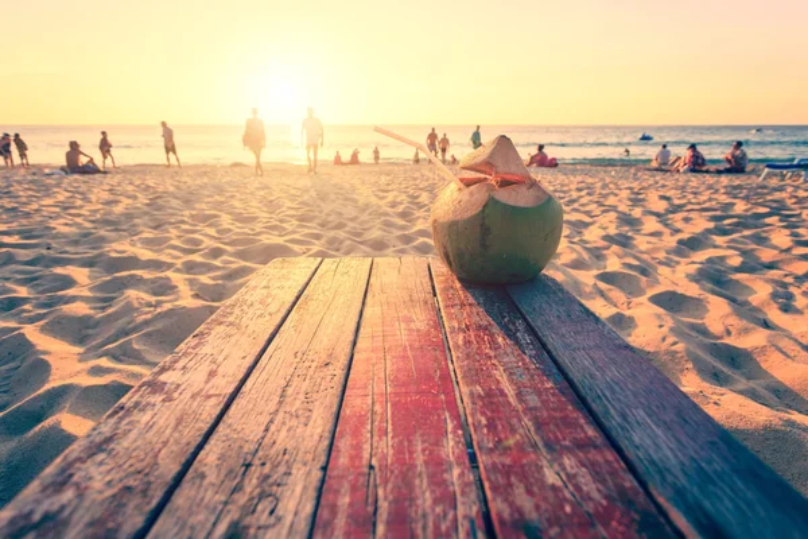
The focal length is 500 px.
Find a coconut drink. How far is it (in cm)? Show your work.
Position in the image: (496, 217)
Endpoints: (472, 152), (520, 282)
Size in pixels = √((520 - 472)² + (282 - 152)²) = 139 px
True size ≈ 16.4 cm
Depth = focal length · true size / size in pixels = 500 · 16.4 / 139 = 59.0 cm
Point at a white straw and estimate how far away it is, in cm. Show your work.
Position in the image: (423, 150)
Endpoints: (376, 125), (465, 186)
Size in pixels = √((465 - 376)² + (186 - 125)²) = 108 px
True size ≈ 13.3 cm
Depth = focal length · true size / size in pixels = 500 · 13.3 / 108 = 61.6 cm
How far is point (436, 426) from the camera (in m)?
0.37
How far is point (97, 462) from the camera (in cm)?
34.2
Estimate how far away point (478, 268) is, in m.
0.60
